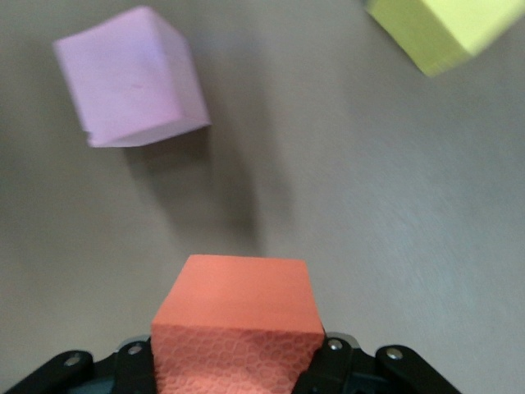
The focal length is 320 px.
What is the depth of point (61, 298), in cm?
28.2
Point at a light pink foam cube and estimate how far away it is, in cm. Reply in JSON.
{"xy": [128, 69], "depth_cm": 17.7}
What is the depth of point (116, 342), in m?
0.285
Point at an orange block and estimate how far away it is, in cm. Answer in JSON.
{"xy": [238, 327], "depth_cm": 10.8}
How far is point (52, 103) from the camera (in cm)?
24.8
